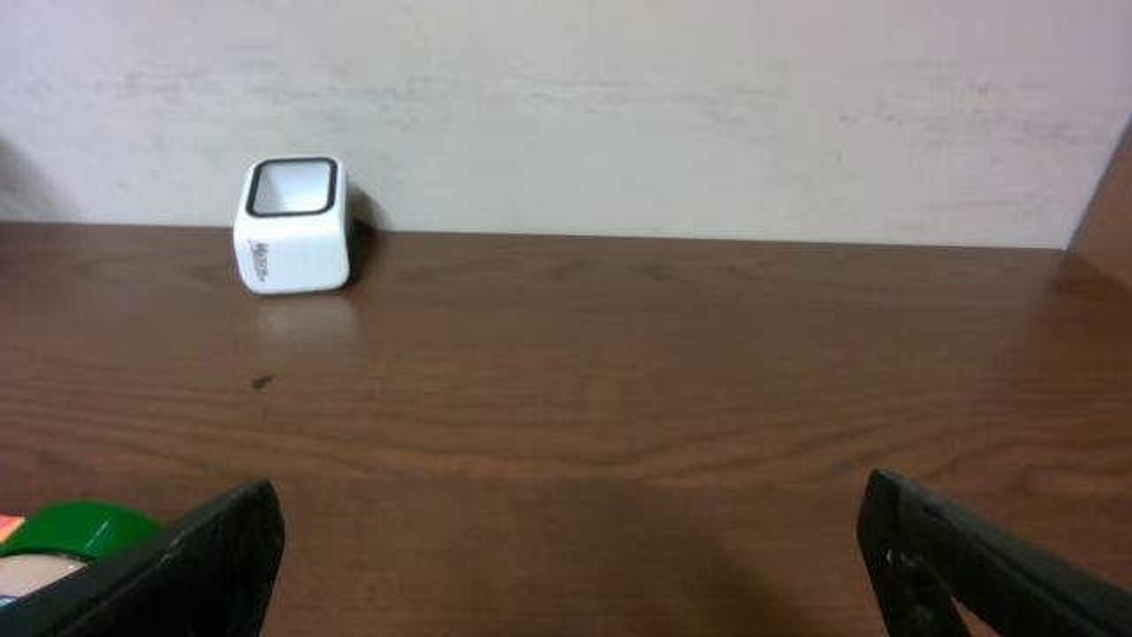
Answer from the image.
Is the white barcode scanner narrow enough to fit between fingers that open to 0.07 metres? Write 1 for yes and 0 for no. 0
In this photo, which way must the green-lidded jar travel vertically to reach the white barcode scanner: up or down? up
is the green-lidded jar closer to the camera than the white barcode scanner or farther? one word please closer
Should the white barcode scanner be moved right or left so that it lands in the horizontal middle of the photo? right
